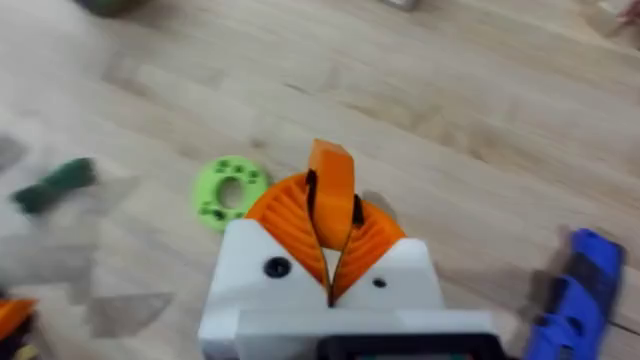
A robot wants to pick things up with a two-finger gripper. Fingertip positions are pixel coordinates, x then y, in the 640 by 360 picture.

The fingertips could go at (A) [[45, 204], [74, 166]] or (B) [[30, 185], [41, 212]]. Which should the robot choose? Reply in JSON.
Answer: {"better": "B", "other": "finger_hits_object"}

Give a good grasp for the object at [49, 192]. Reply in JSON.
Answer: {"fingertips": [[55, 165], [64, 206]]}

